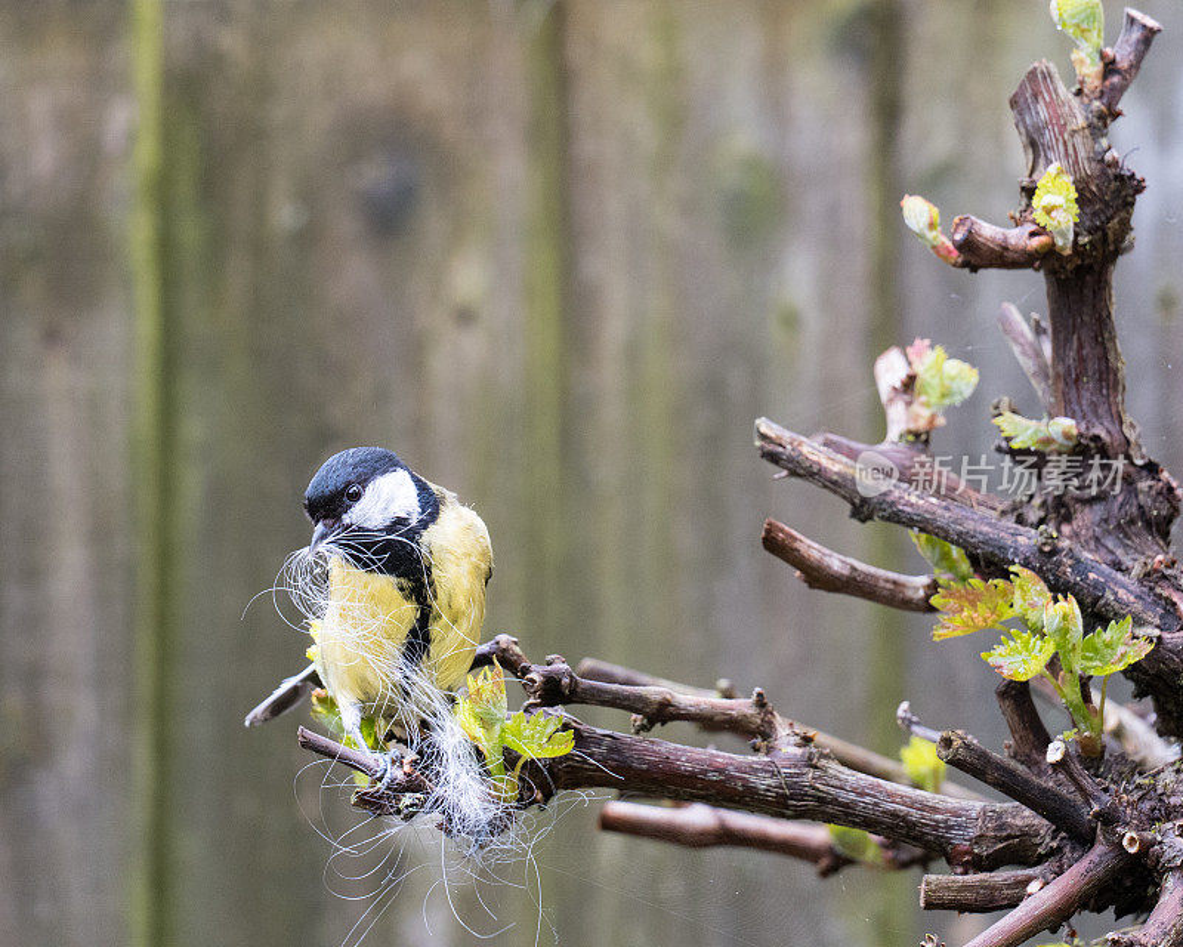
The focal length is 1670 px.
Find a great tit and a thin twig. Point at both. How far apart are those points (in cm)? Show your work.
Great tit: pixel (394, 589), depth ≈ 50.1 cm
Thin twig: pixel (766, 790), depth ≈ 48.0 cm
Difference in the image plane ≈ 12.3 cm
Depth difference = 50.1 - 48.0 = 2.1 cm
Distance = √(difference in the image plane² + depth difference²) = √(12.3² + 2.1²) = 12.5 cm
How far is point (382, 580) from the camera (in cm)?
50.0
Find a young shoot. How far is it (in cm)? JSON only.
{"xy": [1035, 635], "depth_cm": 47.6}
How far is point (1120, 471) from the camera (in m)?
0.534
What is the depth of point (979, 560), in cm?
53.3
